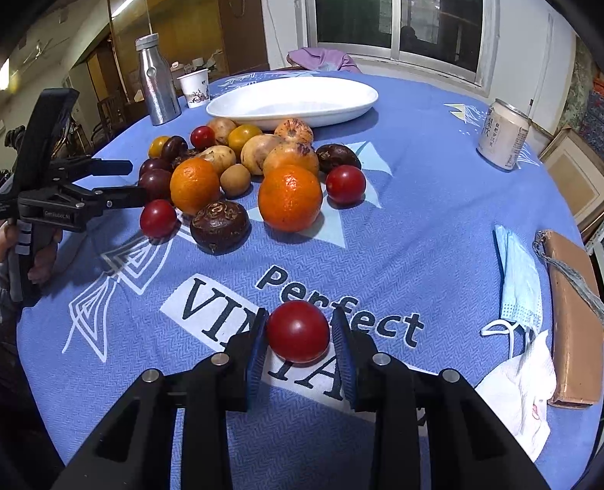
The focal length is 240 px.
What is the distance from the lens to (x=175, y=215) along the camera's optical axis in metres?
0.173

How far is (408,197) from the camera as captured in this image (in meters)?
0.189

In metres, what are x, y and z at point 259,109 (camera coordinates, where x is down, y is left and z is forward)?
(-0.222, 0.069, 0.335)

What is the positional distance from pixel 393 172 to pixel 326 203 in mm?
84

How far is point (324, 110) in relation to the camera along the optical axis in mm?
226

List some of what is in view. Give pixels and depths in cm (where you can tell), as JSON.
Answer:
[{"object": "brown pouch", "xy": [573, 312]}, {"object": "white tissue", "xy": [520, 389]}, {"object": "white oval bowl", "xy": [291, 100], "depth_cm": 35.5}, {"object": "red tomato", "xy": [297, 330], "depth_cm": 9.9}, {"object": "face mask", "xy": [520, 273]}]

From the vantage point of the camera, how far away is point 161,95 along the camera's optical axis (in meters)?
0.352

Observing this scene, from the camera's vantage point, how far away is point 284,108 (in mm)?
325

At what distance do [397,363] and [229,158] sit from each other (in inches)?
8.28

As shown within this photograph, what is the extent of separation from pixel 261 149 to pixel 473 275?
196mm

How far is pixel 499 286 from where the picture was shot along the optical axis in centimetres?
12.7

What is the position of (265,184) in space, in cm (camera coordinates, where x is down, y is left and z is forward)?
(-4.1, 2.4, 15.3)

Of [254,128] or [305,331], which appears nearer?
[305,331]

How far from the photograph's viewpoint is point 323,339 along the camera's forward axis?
0.101 meters

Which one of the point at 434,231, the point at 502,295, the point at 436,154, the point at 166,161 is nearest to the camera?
the point at 502,295

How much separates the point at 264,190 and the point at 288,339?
0.096 meters

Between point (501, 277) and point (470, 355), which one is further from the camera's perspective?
point (501, 277)

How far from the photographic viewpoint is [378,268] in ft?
0.475
